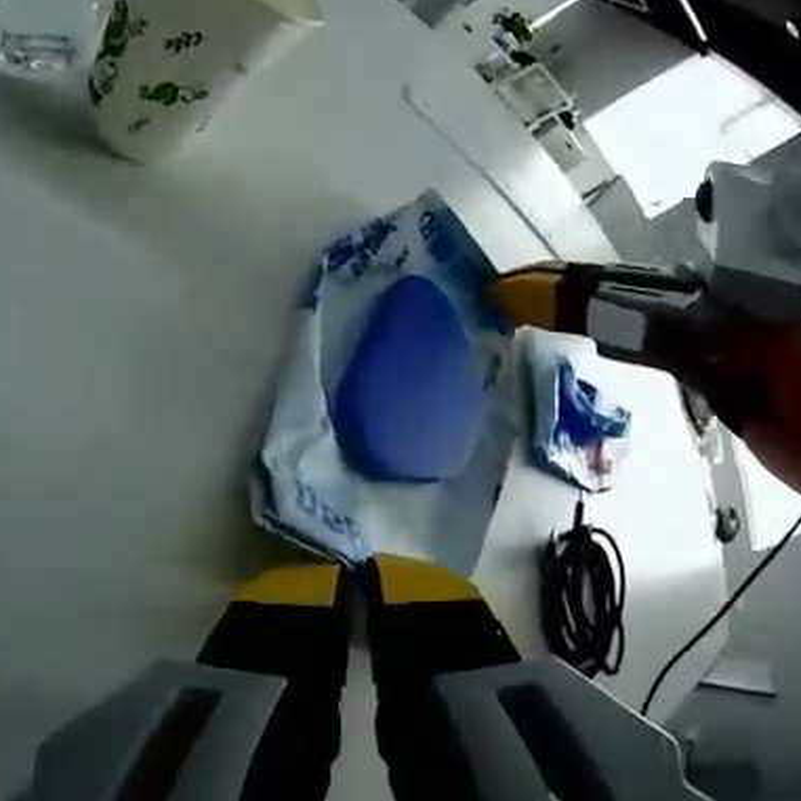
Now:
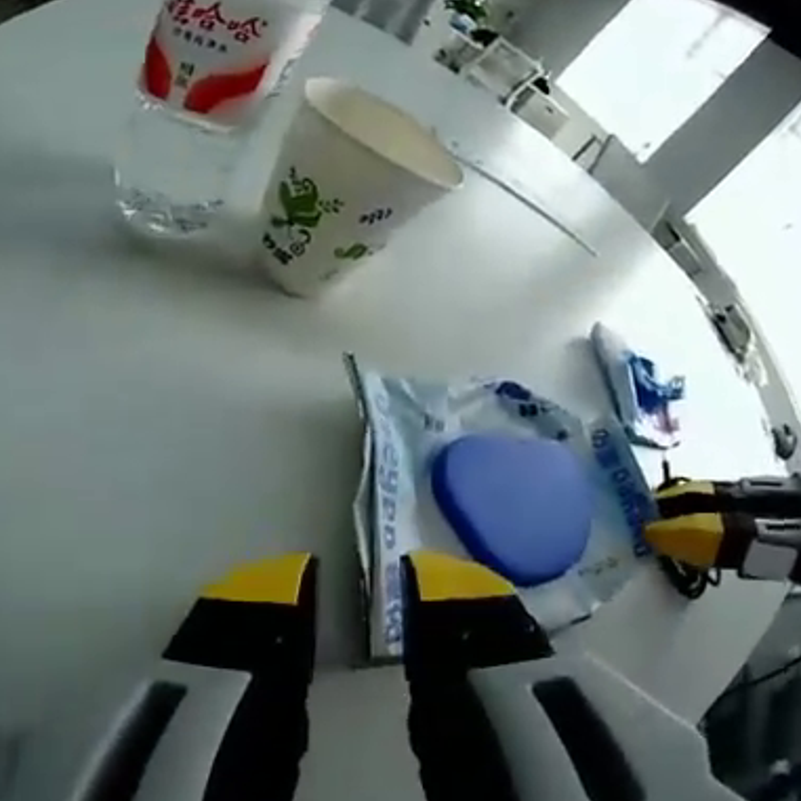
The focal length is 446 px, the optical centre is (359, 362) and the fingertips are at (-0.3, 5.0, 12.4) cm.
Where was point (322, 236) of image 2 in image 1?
[128, 68]
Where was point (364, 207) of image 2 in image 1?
[172, 30]
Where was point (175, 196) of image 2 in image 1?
[14, 24]
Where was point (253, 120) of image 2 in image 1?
out of view
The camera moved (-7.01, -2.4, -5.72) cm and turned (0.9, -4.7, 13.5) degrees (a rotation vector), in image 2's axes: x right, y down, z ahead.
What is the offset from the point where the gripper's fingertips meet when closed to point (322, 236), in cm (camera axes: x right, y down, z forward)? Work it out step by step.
In image 1: (128, 68)
Lens distortion: too large to triangulate
Depth by eye ~ 17.0 cm
Right of the camera ~ -1.5 cm
Down from the camera ~ -5.0 cm
From the fingertips = (right, down, depth) - fingertips = (-1.5, -5.0, 17.0) - (-0.3, 5.0, 12.4) = (-1.2, -10.0, 4.6) cm
Between the fingers? no
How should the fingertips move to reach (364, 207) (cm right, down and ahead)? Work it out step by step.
In image 1: (172, 30)
Lens distortion: too large to triangulate
Depth by eye ~ 15.7 cm
Right of the camera ~ 0.2 cm
Down from the camera ~ -5.7 cm
From the fingertips = (right, down, depth) - fingertips = (0.2, -5.7, 15.7) - (-0.3, 5.0, 12.4) = (0.5, -10.7, 3.3) cm
Between the fingers? no
